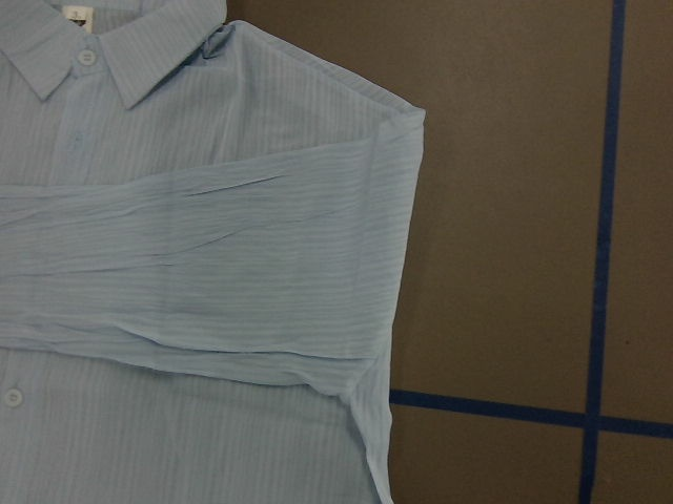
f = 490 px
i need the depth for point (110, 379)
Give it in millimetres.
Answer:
334 mm.
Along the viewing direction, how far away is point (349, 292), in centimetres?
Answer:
33.7 cm.
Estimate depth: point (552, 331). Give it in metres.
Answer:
0.341 m.
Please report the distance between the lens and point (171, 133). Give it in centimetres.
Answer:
36.6 cm.
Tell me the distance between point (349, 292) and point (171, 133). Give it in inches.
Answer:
7.1 in.
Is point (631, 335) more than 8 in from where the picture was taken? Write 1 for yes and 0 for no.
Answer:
1
